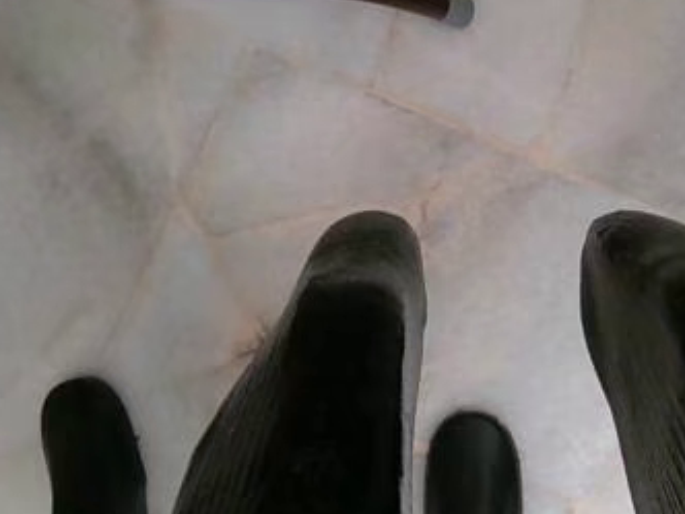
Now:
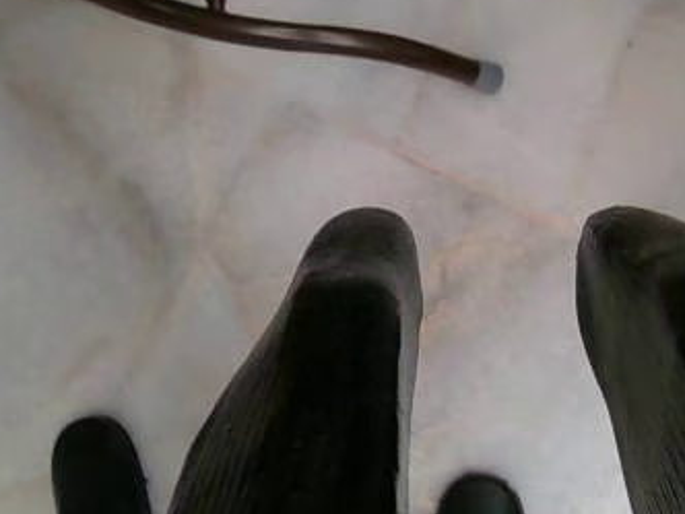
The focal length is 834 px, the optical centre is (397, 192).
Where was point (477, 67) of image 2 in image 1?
[447, 0]
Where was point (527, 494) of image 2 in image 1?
[518, 429]
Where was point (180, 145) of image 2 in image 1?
[148, 99]
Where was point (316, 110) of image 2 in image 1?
[285, 55]
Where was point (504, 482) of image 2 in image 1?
[495, 418]
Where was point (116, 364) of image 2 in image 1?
[98, 325]
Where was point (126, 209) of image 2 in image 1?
[98, 168]
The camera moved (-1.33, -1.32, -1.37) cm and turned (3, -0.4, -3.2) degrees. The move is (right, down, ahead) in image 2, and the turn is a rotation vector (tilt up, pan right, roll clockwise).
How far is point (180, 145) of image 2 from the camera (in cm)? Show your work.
Match in image 1: (148, 99)
Lens distortion: small
With the camera's turn undone = (148, 99) rotated by (-3, 0.4, 3.2) degrees = (160, 130)
Shift in x = 160 - 180 = -20 px
Pixels from centre = 160 - 397 = -237 px
Depth = (focal length · move right - pixels from centre · move ahead) / shift = (834 · (-1.33) - (-237) · (-1.37)) / (-20) = (-1109.22 - 324.69) / (-20) = -1433.91 / (-20) = 71.7 cm
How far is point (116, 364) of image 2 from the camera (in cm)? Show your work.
Match in image 1: (98, 325)
Lens distortion: small
With the camera's turn undone = (98, 325) rotated by (-3, 0.4, 3.2) degrees = (94, 353)
Shift in x = 94 - 116 = -22 px
Pixels from centre = 94 - 397 = -303 px
Depth = (focal length · move right - pixels from centre · move ahead) / shift = (834 · (-1.33) - (-303) · (-1.37)) / (-22) = (-1109.22 - 415.11) / (-22) = -1524.33 / (-22) = 69.3 cm
